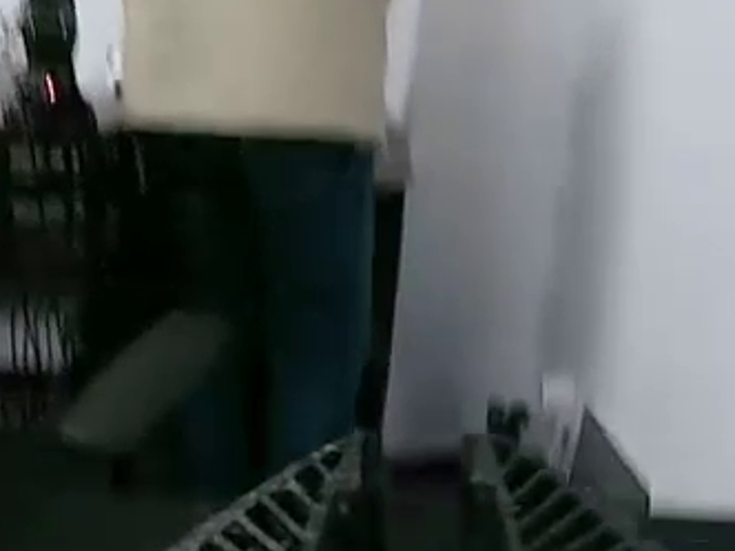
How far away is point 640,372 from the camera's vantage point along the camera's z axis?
1.051 metres

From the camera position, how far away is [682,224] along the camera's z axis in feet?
3.214

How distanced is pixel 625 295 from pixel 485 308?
426 millimetres

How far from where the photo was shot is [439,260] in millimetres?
1632

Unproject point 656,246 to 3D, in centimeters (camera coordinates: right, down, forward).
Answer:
(30.0, -3.0, 102.6)

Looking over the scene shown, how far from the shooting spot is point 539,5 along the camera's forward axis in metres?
1.295

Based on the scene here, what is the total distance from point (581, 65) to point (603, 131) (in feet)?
0.336

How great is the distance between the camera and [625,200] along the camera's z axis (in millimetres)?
1090

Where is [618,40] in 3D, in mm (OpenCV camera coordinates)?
(280, -262, 1105)

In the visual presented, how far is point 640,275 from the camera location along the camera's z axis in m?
1.056

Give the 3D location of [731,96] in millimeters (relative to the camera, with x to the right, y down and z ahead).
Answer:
(334, -165, 902)

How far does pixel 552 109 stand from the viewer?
4.172 ft

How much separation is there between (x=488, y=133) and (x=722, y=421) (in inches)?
26.66

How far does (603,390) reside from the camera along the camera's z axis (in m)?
1.134

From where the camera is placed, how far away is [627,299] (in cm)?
108.1
